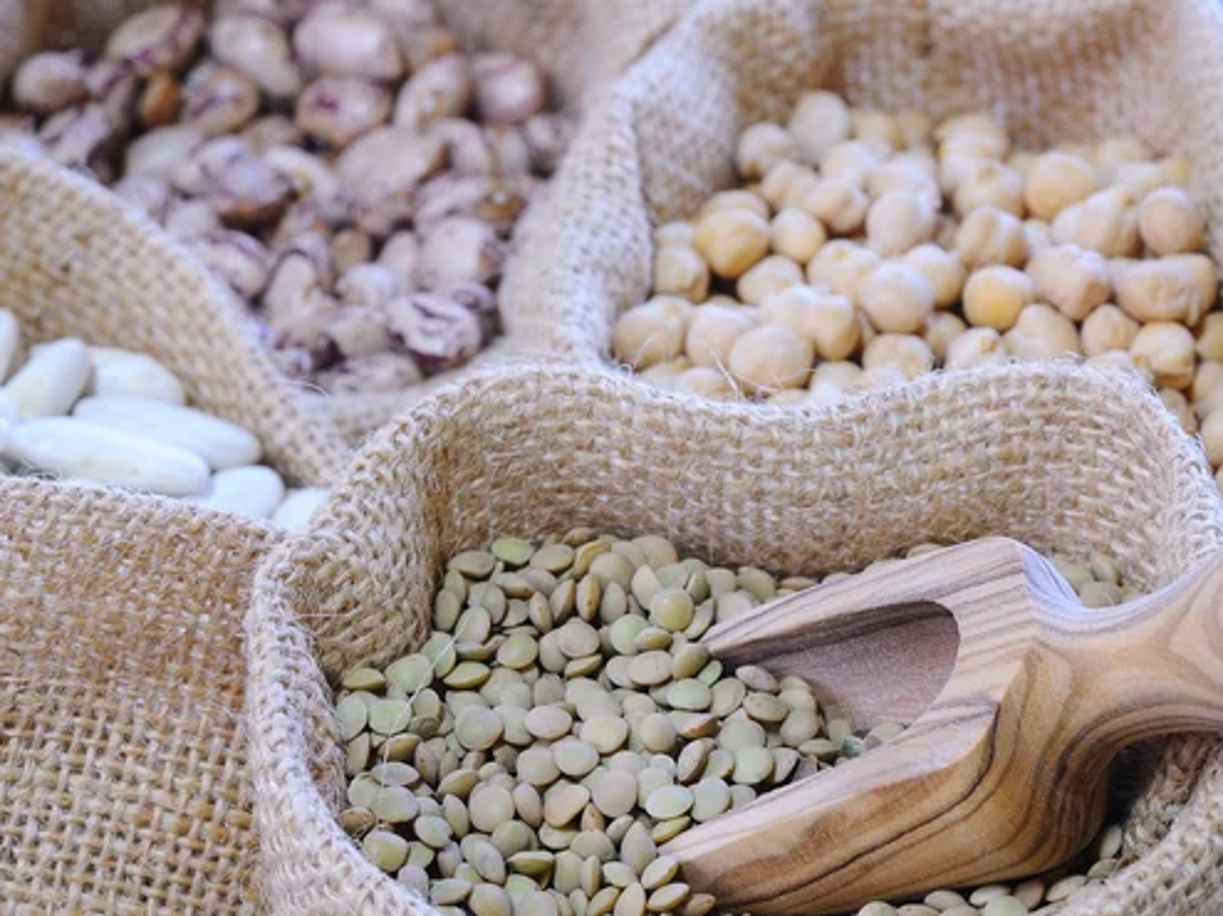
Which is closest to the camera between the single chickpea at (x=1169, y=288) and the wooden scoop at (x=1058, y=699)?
wooden scoop
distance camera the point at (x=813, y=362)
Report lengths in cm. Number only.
36.3
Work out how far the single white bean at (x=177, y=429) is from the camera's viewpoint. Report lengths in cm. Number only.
35.2
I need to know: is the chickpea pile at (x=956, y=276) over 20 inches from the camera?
Nope
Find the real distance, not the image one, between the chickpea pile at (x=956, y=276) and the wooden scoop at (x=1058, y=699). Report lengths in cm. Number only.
10.2
